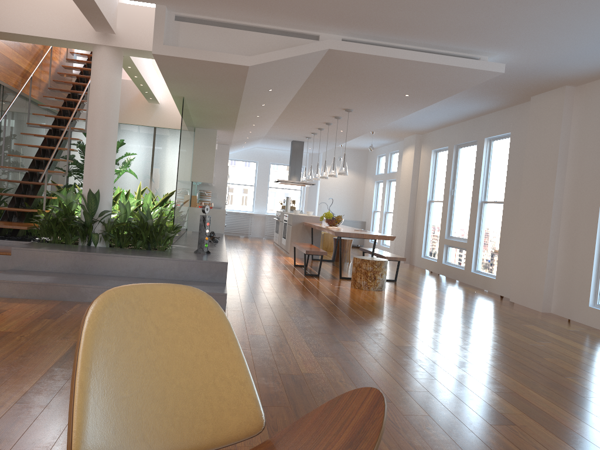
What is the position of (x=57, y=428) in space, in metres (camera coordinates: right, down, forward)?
(-1.02, 0.86, 2.18)

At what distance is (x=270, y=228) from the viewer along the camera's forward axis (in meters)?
14.9

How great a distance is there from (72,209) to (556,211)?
5.67 m

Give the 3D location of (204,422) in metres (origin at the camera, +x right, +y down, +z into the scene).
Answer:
(-0.28, 0.58, 1.52)

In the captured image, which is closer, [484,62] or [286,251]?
[484,62]

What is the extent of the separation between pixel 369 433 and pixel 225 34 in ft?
14.3

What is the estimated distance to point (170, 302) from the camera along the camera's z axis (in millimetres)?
1641

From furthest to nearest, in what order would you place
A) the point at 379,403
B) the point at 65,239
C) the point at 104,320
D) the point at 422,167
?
the point at 422,167 → the point at 65,239 → the point at 104,320 → the point at 379,403

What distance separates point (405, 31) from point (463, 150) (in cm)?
469

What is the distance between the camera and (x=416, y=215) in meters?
10.8

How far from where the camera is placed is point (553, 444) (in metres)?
2.47

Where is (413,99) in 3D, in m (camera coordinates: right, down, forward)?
(1.48, -1.63, 6.75)

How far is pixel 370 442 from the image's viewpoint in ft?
4.19

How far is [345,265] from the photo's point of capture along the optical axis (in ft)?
31.1

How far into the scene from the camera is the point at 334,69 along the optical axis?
5.64 meters

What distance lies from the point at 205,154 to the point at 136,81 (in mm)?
1940

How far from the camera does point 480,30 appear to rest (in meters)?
4.60

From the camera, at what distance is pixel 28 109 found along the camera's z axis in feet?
24.5

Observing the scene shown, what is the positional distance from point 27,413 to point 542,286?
572 centimetres

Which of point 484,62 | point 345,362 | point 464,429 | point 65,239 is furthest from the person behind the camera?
point 65,239

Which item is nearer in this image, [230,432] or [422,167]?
[230,432]

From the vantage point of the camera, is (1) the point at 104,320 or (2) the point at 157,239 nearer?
(1) the point at 104,320

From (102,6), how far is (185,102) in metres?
1.97
